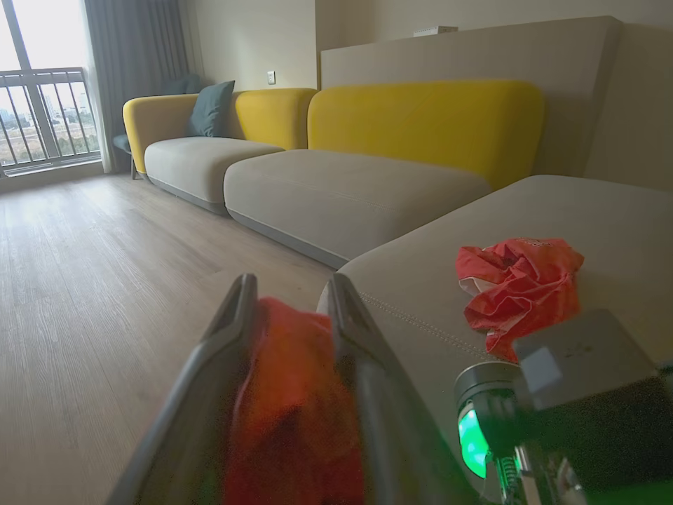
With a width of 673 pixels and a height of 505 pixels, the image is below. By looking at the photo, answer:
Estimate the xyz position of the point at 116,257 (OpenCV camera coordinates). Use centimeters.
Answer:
(-97.8, 2.4, 141.3)

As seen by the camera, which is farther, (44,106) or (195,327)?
(44,106)

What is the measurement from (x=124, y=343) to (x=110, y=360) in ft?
0.223

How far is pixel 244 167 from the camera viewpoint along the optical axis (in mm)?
1513

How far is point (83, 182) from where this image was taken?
8.273ft

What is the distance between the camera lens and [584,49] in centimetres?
117.9

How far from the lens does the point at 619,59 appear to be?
4.052 feet

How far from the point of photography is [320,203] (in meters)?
1.204

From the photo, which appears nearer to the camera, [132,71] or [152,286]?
[152,286]

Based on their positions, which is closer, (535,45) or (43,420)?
(43,420)

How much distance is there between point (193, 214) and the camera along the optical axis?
6.160 feet

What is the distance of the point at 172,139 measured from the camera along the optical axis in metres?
2.333

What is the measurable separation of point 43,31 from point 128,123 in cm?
123.6

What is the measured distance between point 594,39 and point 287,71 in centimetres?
164.7

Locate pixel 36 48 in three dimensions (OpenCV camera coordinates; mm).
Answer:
(-2393, -1638, 2352)

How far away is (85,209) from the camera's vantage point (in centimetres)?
197.7

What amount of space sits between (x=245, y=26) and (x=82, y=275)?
2.034 metres

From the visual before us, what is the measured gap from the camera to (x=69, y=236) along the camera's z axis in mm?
1611

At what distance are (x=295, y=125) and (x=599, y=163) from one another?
1.412 m

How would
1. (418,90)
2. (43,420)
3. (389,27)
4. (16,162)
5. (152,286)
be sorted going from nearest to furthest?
(43,420) < (152,286) < (418,90) < (389,27) < (16,162)

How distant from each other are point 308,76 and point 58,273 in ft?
5.687

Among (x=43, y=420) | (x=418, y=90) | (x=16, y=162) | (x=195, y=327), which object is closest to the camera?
(x=43, y=420)

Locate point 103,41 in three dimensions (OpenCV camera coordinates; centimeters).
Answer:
(-184.0, -167.3, 241.6)
